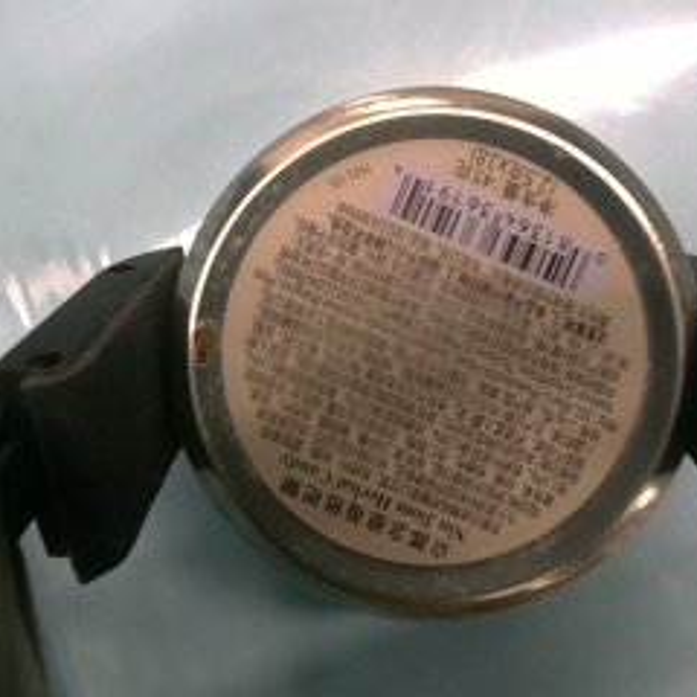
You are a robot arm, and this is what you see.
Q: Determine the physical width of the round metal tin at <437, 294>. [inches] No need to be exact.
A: My estimate is 2 in.
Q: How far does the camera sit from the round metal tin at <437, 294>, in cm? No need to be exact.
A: The depth is 7 cm.
